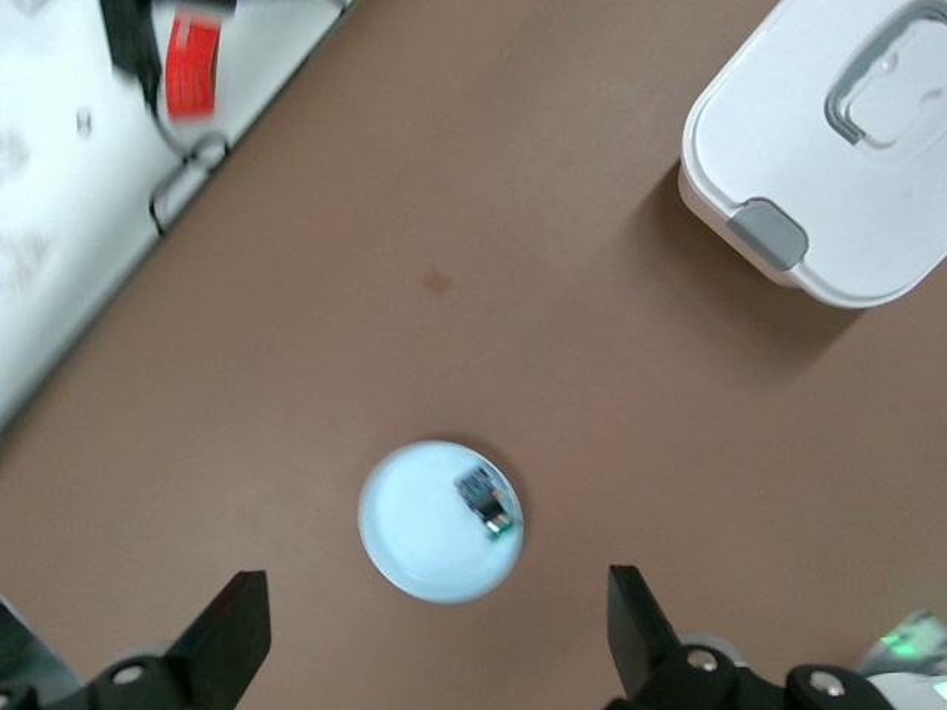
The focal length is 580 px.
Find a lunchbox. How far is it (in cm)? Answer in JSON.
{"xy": [829, 164], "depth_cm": 46.2}
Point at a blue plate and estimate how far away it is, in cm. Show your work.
Location: (416, 540)
Edge pixels: (380, 462), (499, 581)
Span in the image = √((499 - 380)² + (581 - 462)²) = 168 px
Real span ≈ 19.2 cm
Distance from the camera = focal length · real span / span in the image = 580 · 19.2 / 168 = 66.3 cm
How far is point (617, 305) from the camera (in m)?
0.64
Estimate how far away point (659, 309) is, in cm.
63.5
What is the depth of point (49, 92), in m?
0.49
